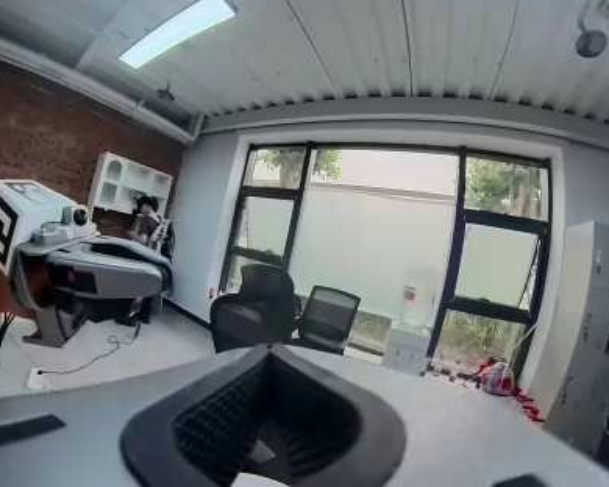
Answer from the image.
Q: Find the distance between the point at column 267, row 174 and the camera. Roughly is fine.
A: 10 ft.
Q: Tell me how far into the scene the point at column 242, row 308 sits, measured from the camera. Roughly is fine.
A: Around 3 ft.
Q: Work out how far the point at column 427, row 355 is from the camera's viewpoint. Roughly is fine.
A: Maybe 7 ft.
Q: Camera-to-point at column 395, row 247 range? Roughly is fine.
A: It's roughly 8 ft from the lens.
